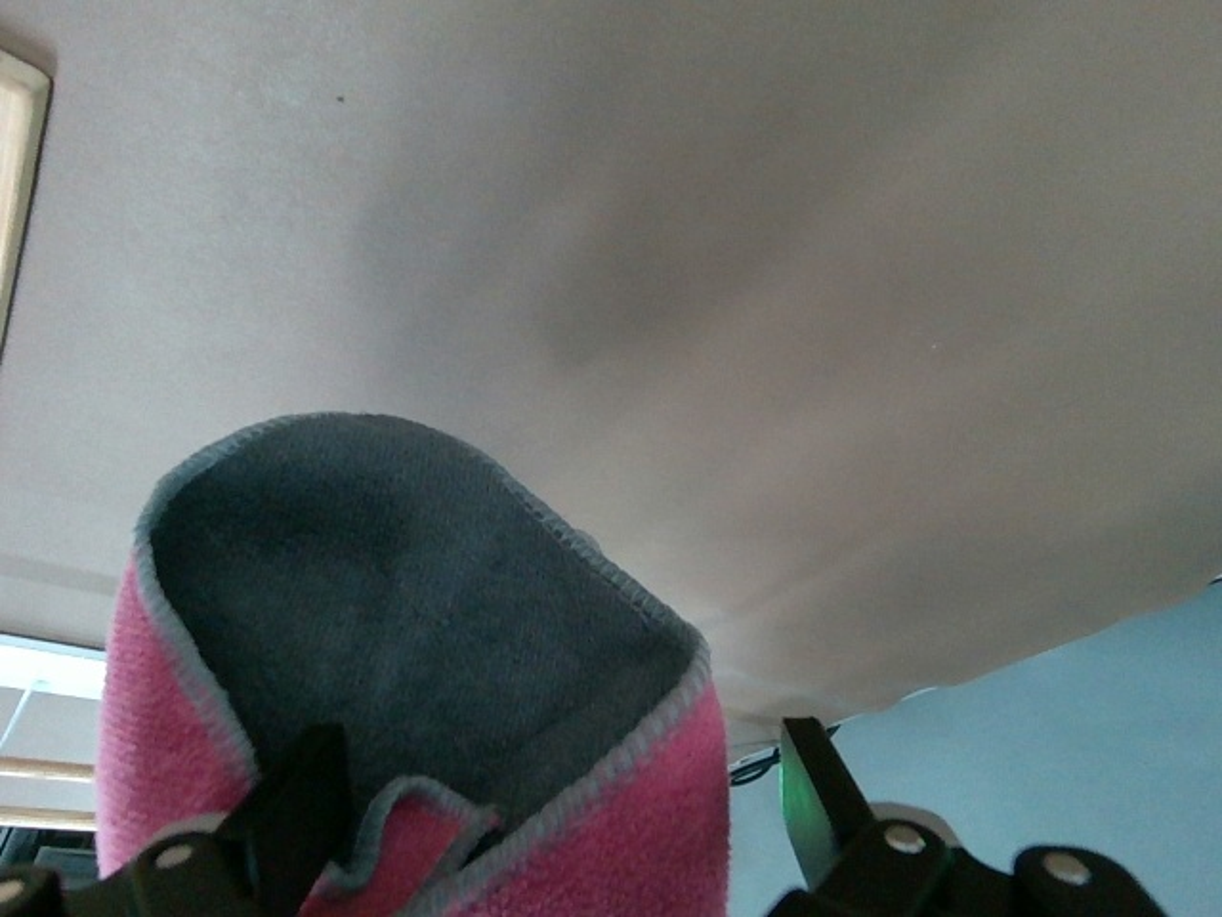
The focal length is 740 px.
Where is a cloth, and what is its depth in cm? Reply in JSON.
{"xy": [337, 568], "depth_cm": 20.6}
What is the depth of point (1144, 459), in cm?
48.6
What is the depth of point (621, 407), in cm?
43.0
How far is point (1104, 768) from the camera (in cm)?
68.7
